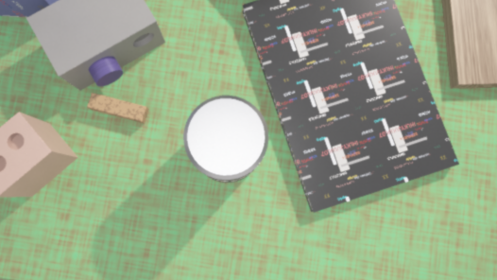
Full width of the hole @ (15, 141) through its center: 1.6 centimeters
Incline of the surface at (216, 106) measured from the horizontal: 0 degrees
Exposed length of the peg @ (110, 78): 1.8 centimeters
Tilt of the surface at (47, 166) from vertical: 0 degrees
